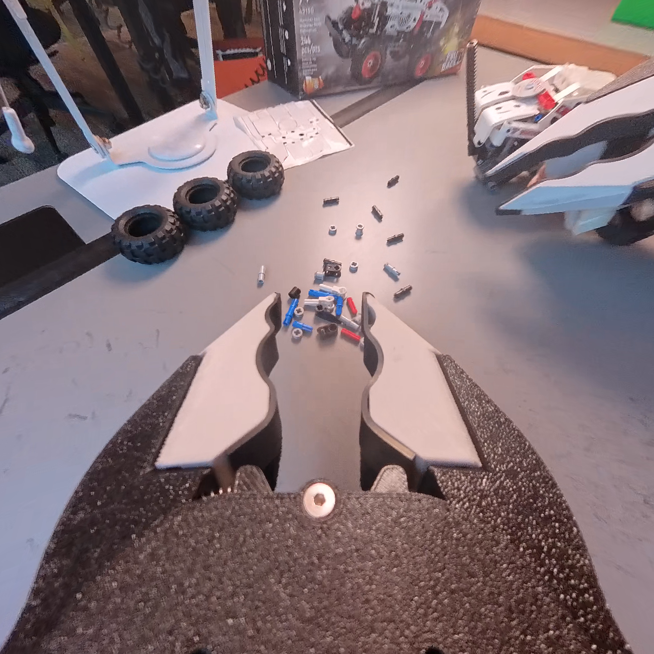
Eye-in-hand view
### what is distance of the short blue pin near (302, 325) to the camera
20.7 cm

### Distance between the sticker sheet near (293, 133) and pixel (553, 230) please
30.6 cm

### Where along the depth axis is the sticker sheet near (293, 133), counting from the camera?
33.8 cm

### How far does the camera sit from pixel (437, 260)?
24.5 cm

